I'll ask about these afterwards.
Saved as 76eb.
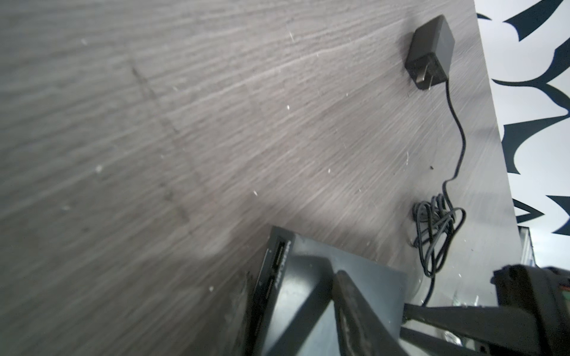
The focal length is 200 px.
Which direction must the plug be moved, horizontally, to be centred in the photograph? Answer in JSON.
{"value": "left"}

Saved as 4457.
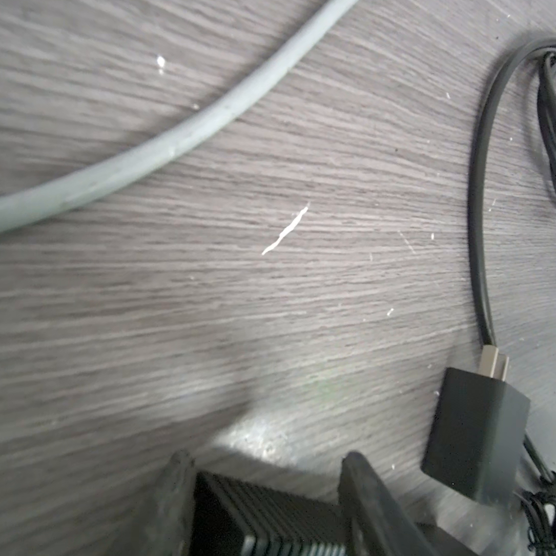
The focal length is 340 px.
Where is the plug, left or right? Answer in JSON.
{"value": "right"}

